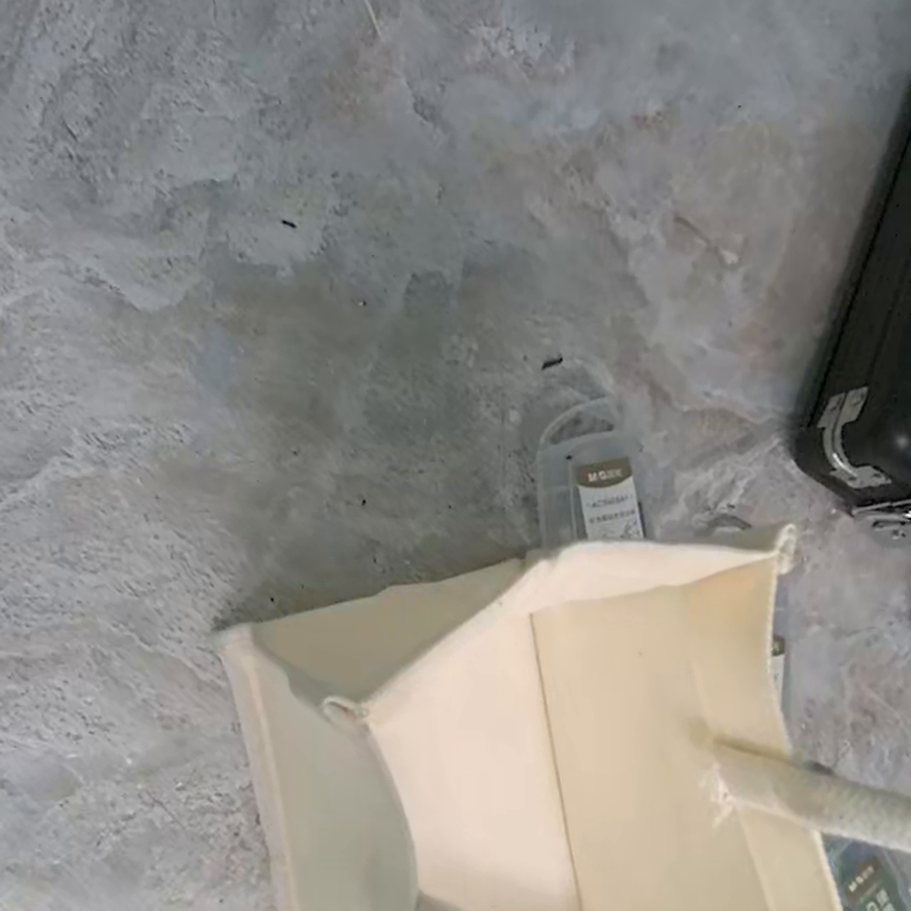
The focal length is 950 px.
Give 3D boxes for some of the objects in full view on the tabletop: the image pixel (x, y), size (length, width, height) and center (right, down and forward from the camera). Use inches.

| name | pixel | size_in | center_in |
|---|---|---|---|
| clear plastic package | [587, 459] | [2.2, 1.6, 0.7] | [2.1, 0.3, 15.0] |

